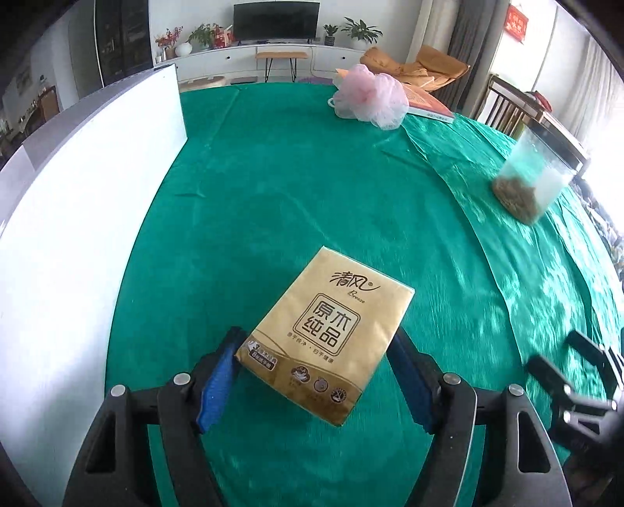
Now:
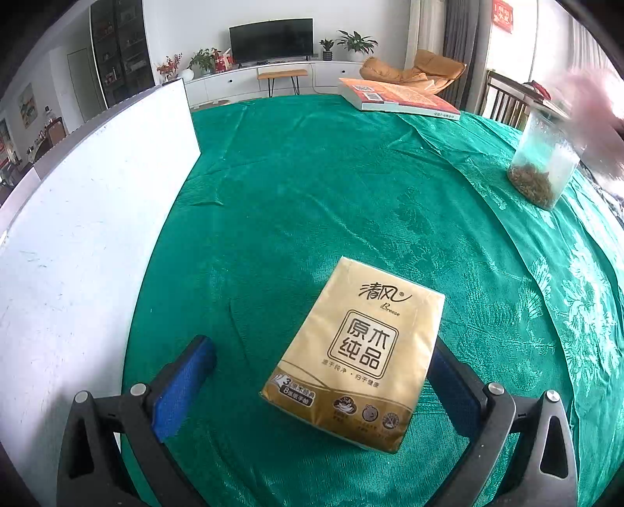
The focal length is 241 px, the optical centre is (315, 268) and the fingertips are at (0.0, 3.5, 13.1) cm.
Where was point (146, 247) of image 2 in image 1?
[129, 238]
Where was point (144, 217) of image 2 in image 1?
[126, 208]
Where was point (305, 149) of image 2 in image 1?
[291, 144]
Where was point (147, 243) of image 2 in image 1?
[130, 233]
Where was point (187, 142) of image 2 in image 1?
[175, 128]
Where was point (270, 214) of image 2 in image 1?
[248, 210]
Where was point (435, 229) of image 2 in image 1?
[407, 238]
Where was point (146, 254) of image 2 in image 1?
[128, 244]
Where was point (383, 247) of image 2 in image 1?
[353, 252]
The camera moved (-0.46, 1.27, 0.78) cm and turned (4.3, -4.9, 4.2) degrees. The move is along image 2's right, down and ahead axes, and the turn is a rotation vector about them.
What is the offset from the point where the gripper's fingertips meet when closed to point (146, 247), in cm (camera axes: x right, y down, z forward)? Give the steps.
In image 1: (129, 238)
Lens distortion: large, but it has little effect on this depth
With the camera's turn undone = (129, 238) rotated by (-4.3, 4.9, -4.2) degrees = (160, 270)
Parallax in y = 270 − 247 = 23 px
Pixels from centre = 270 − 268 = 2 px
Depth = (focal length × move down − pixels from centre × move ahead) / parallax = (241 × 1.27 − 2 × 0.78) / 23 = (306.07 − 1.56) / 23 = 304.51 / 23 = 13.2 cm
Right of the camera ≈ -11.4 cm
Down from the camera ≈ -1.4 cm
From the fingertips = (right, down, depth) − fingertips = (-11.4, -1.4, 13.2) − (0.0, 3.5, 13.1) = (-11.4, -4.9, 0.1) cm
Would the fingertips close on that exact spot? no
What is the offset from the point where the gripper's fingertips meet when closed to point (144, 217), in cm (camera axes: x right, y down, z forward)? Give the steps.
In image 1: (126, 208)
Lens distortion: large, but it has little effect on this depth
With the camera's turn undone = (126, 208) rotated by (-4.3, 4.9, -4.2) degrees = (157, 242)
Parallax in y = 242 − 217 = 25 px
Pixels from centre = 242 − 268 = -26 px
Depth = (focal length × move down − pixels from centre × move ahead) / parallax = (241 × 1.27 − (-26) × 0.78) / 25 = (306.07 − (-20.28)) / 25 = 326.35 / 25 = 13.1 cm
Right of the camera ≈ -11.8 cm
Down from the camera ≈ -3.5 cm
From the fingertips = (right, down, depth) − fingertips = (-11.8, -3.5, 13.1) − (0.0, 3.5, 13.1) = (-11.8, -7.0, 0.0) cm
Would the fingertips close on that exact spot? no
